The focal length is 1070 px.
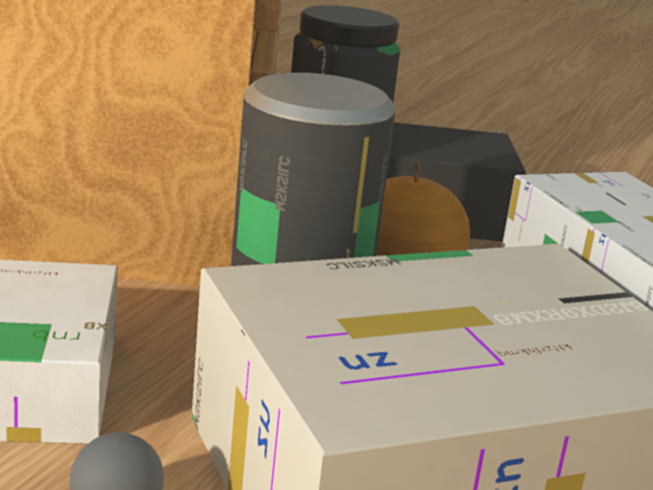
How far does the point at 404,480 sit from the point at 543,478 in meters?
0.052

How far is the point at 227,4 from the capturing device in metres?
0.496

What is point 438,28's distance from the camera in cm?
123.7

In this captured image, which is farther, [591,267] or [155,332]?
[155,332]

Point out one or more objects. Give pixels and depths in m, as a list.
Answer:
- can [311,169]: 0.441 m
- box [457,378]: 0.351 m

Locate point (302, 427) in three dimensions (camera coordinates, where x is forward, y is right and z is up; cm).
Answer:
(31.8, -0.7, -5.4)

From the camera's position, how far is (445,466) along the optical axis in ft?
1.062

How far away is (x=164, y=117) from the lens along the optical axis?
0.517m

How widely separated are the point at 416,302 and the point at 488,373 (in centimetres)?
5.3

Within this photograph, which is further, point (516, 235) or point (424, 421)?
point (516, 235)

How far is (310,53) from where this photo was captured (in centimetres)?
74.9

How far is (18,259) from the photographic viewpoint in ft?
1.788

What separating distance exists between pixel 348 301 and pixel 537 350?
0.233 feet

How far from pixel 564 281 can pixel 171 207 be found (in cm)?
20.4

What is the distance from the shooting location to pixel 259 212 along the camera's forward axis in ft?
1.496

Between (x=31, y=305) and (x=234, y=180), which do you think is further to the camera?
(x=234, y=180)

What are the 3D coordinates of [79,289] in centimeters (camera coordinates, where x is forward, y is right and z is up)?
(45.3, -10.5, -1.9)

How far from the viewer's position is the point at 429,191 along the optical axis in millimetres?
546
